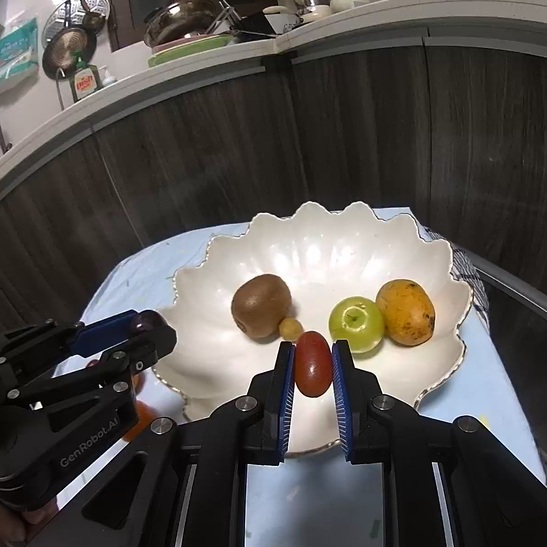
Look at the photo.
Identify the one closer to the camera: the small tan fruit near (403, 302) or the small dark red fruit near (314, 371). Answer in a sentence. Between the small tan fruit near (403, 302) and the small dark red fruit near (314, 371), the lens is nearest to the small dark red fruit.
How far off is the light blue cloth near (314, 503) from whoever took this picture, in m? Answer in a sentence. From the viewpoint of this photo, the light blue cloth near (314, 503) is 0.155m away.
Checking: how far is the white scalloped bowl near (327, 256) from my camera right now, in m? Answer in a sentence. Relative to the camera, the white scalloped bowl near (327, 256) sits at a depth of 0.343m.
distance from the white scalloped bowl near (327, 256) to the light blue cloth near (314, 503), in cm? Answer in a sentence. Measured in 3D, the distance from the white scalloped bowl near (327, 256) to the light blue cloth near (314, 503) is 26.7cm.
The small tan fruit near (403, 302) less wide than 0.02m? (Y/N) N
